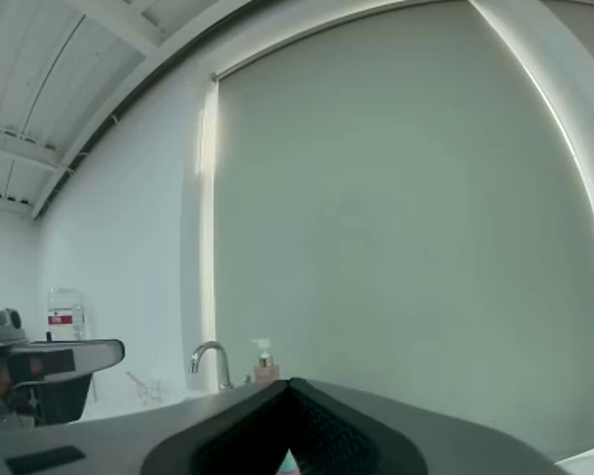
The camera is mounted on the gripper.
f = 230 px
How far away from the viewer does the surface at (x=452, y=334) sit in inches? No need to be exact. Number only. Answer: 24
From the camera's point of view, which is nearer: the surface at (x=457, y=140) or the surface at (x=128, y=257)? Answer: surface at (x=457, y=140)
camera to the surface at (x=329, y=320) distance pls
(Unit: inches) No need to be exact. Number only. Answer: 30
Please estimate how far the surface at (x=108, y=270) lies from the surface at (x=158, y=89). (Unit: inches) No need to be exact. Number only. Answer: 51
